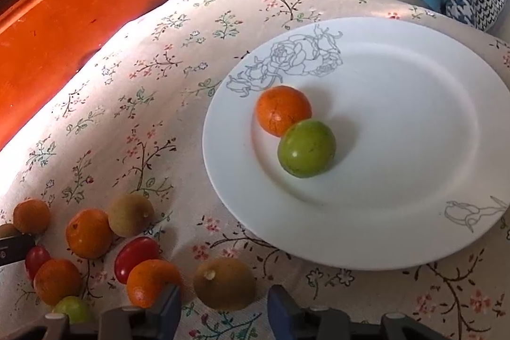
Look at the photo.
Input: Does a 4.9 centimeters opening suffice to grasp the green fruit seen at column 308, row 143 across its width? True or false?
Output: true
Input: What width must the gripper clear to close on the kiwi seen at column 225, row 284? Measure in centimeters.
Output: 3.0 centimeters
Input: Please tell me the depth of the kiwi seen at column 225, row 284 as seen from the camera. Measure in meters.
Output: 0.157 meters
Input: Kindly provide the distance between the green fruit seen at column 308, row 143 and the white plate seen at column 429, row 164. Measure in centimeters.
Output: 7.1 centimeters
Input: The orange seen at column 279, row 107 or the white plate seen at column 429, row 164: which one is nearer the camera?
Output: the white plate
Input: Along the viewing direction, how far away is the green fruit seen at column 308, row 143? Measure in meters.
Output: 0.176 meters
